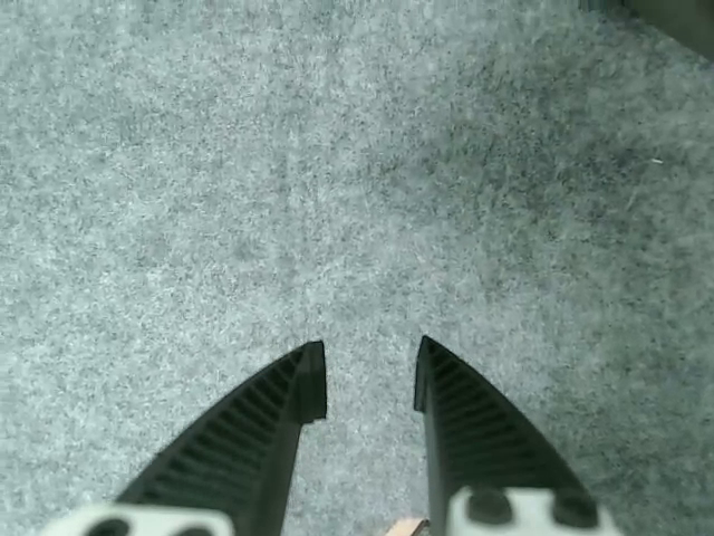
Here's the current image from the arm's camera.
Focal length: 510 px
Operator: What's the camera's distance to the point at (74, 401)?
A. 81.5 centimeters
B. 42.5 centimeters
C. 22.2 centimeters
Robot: C
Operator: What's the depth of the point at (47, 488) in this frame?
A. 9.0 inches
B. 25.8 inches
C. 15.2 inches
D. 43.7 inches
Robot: A
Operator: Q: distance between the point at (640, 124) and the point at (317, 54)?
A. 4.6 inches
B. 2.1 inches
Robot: A
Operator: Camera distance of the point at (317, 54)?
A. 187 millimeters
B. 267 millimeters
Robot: A
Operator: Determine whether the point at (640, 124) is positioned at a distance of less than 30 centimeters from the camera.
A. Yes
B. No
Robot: A
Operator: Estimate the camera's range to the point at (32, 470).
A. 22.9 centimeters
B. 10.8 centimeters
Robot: A
